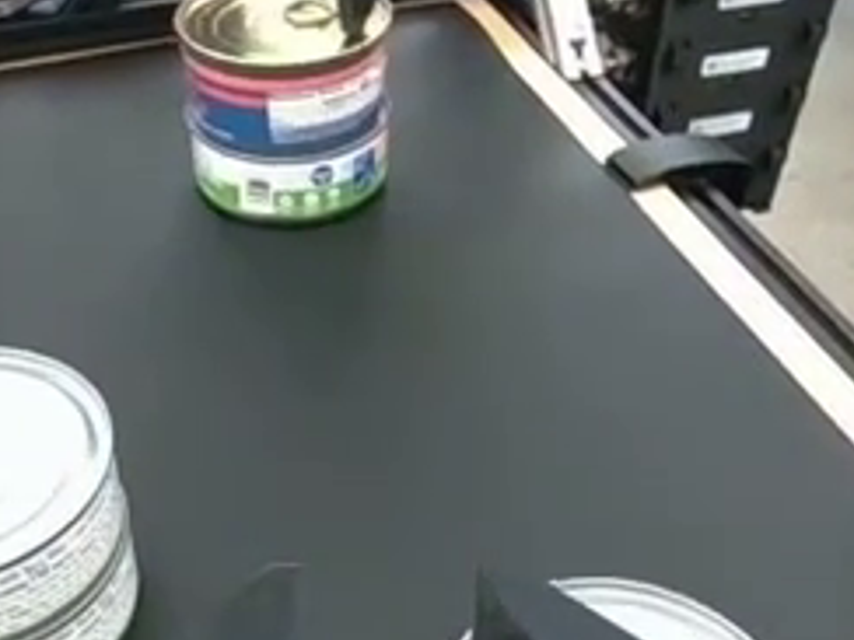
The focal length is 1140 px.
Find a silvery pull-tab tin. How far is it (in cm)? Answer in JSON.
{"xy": [288, 92], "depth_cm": 43.4}
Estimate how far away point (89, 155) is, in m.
0.52
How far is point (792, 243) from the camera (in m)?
1.86
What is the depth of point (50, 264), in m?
0.46
